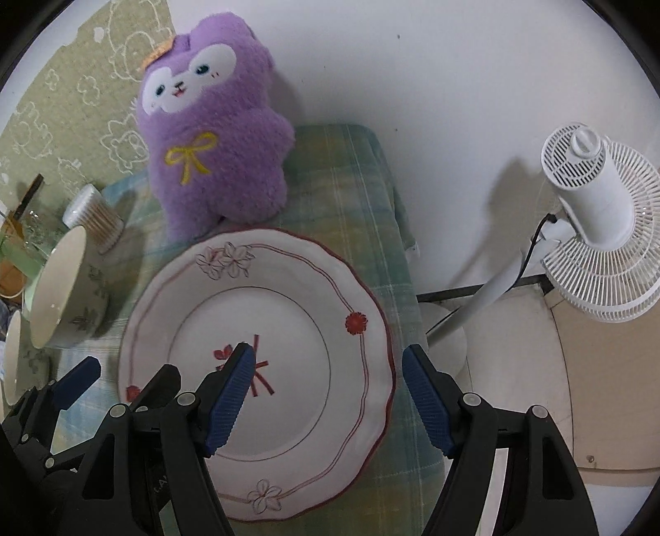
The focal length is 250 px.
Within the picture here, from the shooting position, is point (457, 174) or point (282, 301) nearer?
point (282, 301)

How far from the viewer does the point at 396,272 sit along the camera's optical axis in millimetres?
171

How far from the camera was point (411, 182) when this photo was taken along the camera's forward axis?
375mm

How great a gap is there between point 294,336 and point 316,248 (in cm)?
5.5

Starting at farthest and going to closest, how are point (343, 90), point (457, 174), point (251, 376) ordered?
1. point (457, 174)
2. point (343, 90)
3. point (251, 376)

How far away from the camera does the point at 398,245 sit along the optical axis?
0.180 metres

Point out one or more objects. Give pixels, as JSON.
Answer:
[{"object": "white fan", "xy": [594, 215]}]

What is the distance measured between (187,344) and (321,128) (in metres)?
0.267

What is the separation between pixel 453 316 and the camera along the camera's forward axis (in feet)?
1.880

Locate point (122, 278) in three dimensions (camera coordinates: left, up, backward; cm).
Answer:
(21.4, 0.4, -20.0)

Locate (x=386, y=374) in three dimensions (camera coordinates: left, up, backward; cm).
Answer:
(-2.7, -4.4, -11.3)

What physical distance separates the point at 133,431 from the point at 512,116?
0.485m

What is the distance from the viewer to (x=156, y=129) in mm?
138

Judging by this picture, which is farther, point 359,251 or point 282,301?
point 359,251

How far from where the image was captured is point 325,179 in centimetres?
21.9

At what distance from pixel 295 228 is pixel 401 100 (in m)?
0.220

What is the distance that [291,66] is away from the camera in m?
0.199

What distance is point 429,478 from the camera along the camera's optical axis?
109 mm
